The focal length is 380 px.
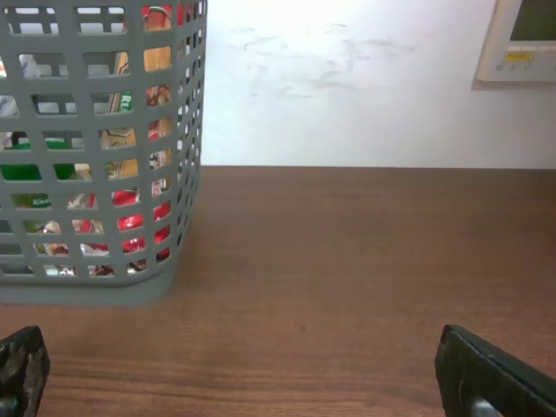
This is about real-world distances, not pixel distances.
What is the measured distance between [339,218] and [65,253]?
315 millimetres

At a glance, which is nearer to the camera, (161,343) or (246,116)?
(161,343)

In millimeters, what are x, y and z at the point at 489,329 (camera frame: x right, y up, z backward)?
(179, -103, -335)

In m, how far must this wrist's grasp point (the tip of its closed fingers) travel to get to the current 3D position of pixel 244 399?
0.19

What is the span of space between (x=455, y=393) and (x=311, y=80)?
527 mm

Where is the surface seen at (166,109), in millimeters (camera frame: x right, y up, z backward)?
(-75, 66, -244)

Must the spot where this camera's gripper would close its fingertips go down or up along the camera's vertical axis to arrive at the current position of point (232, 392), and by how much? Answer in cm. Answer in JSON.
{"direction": "down", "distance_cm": 9.6}

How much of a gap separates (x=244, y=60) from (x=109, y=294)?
1.240ft

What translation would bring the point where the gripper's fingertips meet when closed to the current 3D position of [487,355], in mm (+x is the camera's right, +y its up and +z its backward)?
(50, 6, 17)

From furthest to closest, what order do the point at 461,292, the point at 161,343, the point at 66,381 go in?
the point at 461,292 > the point at 161,343 > the point at 66,381

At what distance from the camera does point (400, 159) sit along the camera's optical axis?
633mm

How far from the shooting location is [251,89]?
0.56 metres

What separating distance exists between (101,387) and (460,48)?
0.60 metres

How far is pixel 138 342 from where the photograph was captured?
0.29 m

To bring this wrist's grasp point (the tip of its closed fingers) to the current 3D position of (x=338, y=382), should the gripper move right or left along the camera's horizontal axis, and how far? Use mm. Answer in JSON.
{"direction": "right", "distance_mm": 52}

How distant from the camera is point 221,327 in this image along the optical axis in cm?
31.5

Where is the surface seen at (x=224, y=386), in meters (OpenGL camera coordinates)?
(-0.039, -0.128, -0.268)

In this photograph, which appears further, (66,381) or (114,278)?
(114,278)

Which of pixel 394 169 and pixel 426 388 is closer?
pixel 426 388

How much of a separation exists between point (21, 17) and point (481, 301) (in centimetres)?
57.6

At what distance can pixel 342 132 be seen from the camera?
1.984 ft

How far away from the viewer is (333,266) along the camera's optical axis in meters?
0.40

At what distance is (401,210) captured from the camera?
1.668ft

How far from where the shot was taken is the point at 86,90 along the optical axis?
0.689 ft

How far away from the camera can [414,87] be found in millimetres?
574

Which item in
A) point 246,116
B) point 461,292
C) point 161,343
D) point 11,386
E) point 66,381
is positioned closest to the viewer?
point 11,386

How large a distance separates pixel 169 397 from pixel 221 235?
204 mm
